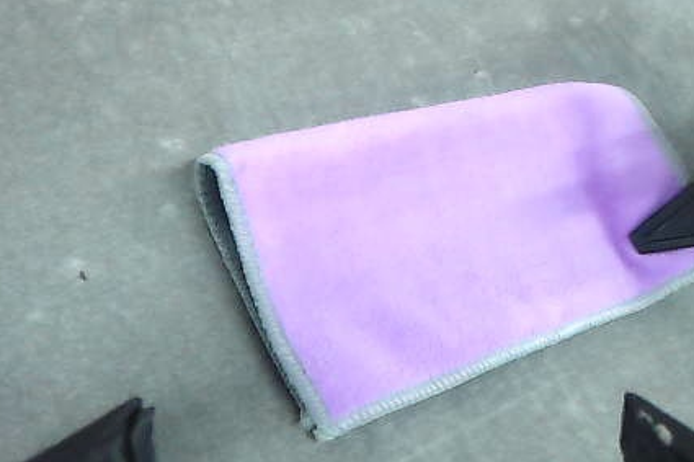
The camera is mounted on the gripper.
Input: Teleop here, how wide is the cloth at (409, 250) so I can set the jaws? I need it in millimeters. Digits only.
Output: 123
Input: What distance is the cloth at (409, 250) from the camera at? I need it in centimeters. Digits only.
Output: 31.7
